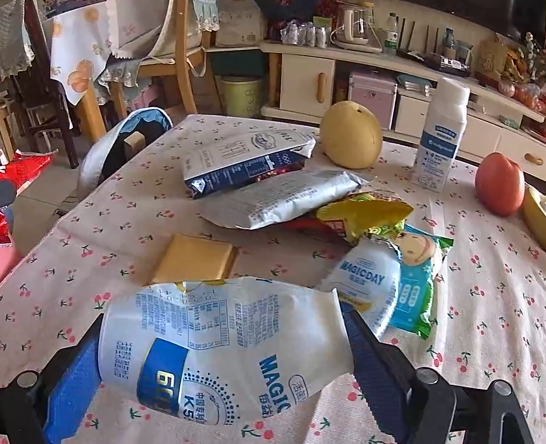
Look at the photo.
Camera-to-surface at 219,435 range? 139 mm.
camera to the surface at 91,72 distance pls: 991 mm.
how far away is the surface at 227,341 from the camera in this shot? 96 mm.
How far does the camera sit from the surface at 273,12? 1150 mm.
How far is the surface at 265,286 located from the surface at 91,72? 1347 mm.
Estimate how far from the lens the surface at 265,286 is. 110 mm.
